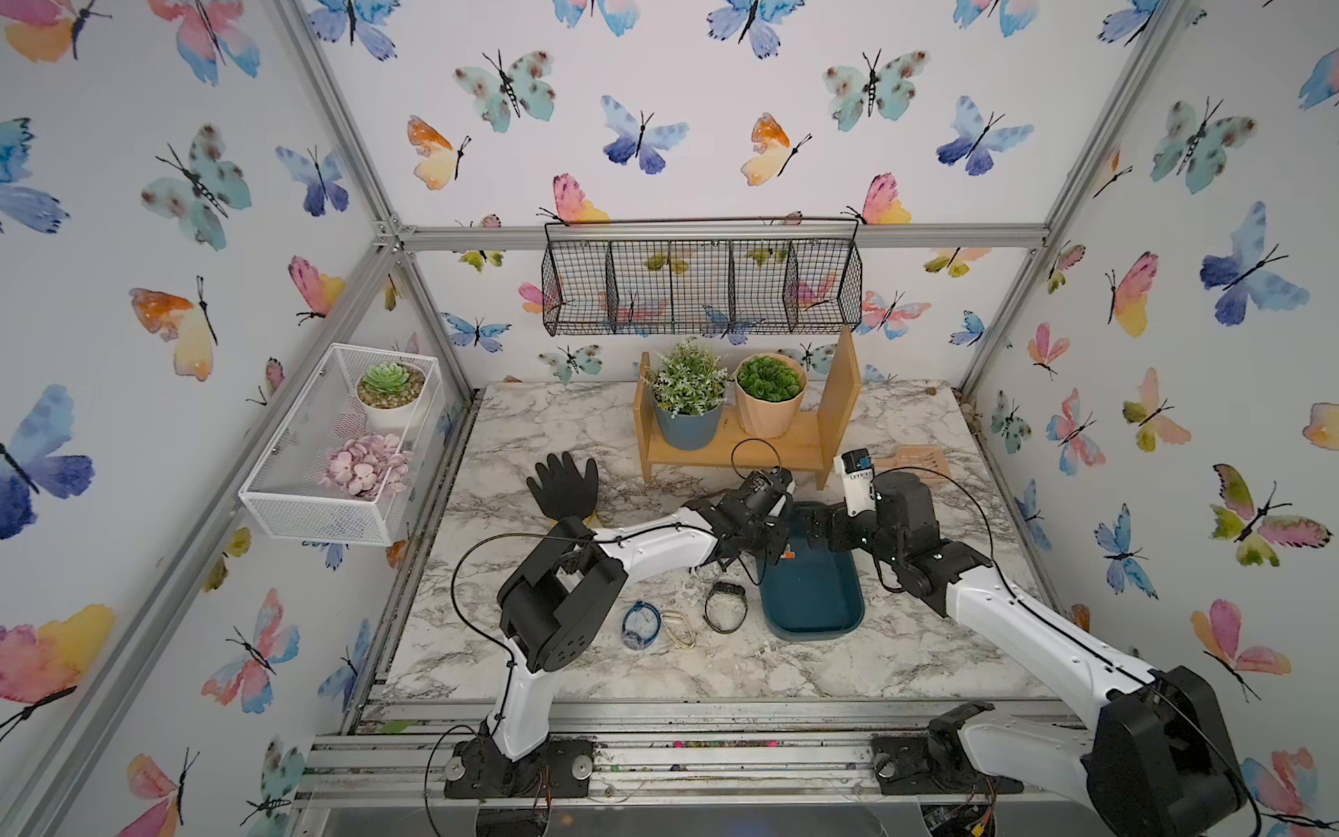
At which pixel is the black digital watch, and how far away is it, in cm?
(729, 586), 87.4 cm
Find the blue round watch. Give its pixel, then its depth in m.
(641, 621), 0.890 m
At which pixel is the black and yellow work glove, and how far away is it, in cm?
(557, 485), 105.4 cm
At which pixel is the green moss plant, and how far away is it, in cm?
(767, 378), 98.1 cm
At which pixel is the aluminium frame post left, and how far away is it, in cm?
(397, 250), 94.7 cm
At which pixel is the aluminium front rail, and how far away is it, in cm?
(647, 748), 77.9 cm
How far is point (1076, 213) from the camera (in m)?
0.898
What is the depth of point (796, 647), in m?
0.865
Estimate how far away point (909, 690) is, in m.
0.823
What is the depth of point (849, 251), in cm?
94.6
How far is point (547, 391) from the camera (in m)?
1.235
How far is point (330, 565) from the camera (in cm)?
82.6
